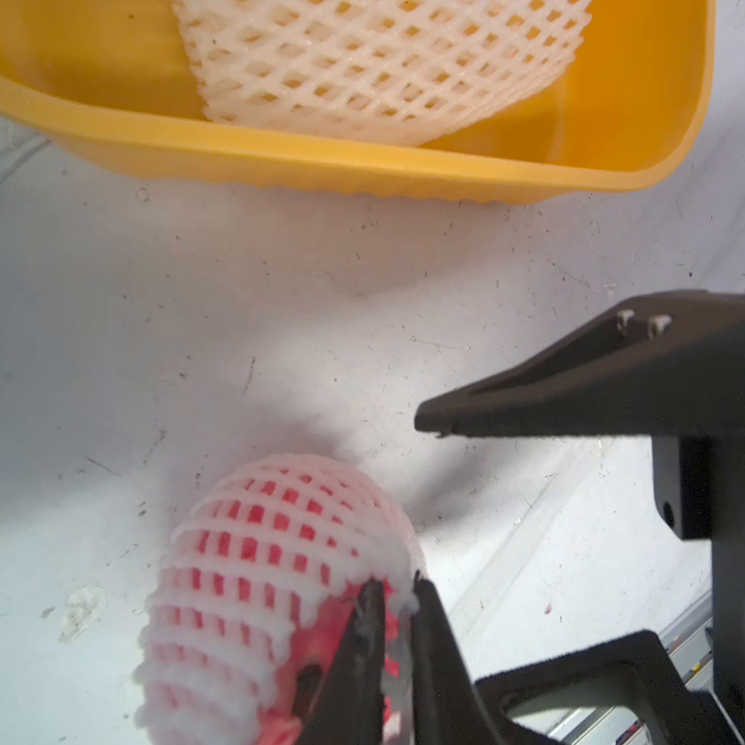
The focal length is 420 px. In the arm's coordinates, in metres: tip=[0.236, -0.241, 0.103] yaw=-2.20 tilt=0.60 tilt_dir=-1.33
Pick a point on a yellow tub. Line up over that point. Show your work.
Yellow tub: pixel (77, 68)
Going straight down, the gripper lands at: (405, 604)
Gap right in the image ≈ -0.078 m
Gap up in the image ≈ 0.138 m
Image right, in the arm's axes = (cos(yaw), sin(yaw)) = (cos(-2.20), sin(-2.20)) = (-0.589, -0.808)
Image up, in the arm's axes = (-sin(yaw), cos(yaw)) = (0.808, -0.589)
Move = gap right × image right + gap up × image up = -0.078 × (-0.589, -0.808) + 0.138 × (0.808, -0.589) = (0.157, -0.018) m
Goal = tip + move = (0.236, -0.241) + (0.157, -0.018) = (0.393, -0.259) m
Length of the move = √(0.157² + (-0.018)²) = 0.158 m
Lined up before moving (within 0.02 m)? 0.158 ≥ 0.02, so no
